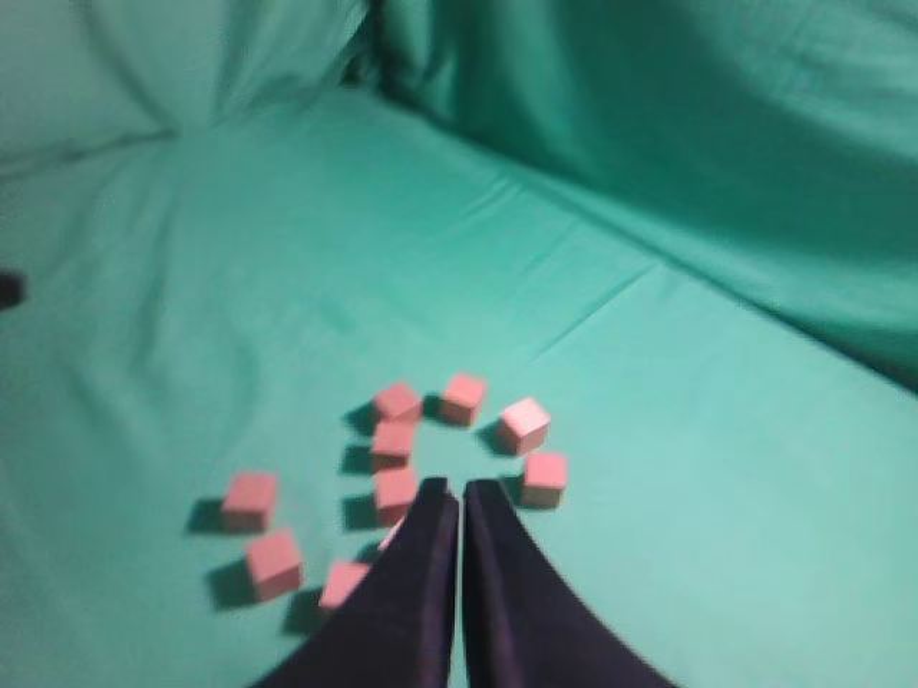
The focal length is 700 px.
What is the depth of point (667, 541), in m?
0.549
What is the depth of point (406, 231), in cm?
85.4
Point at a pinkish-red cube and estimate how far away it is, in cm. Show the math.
Position in the image: (524, 422)
Endpoints: (504, 443), (542, 409)
Apparent size = √((542 - 504)² + (443 - 409)²) = 51 px
True size ≈ 4.4 cm
Distance from the camera = focal length · true size / apparent size = 700 · 4.4 / 51 = 60.4 cm
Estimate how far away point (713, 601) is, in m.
0.513
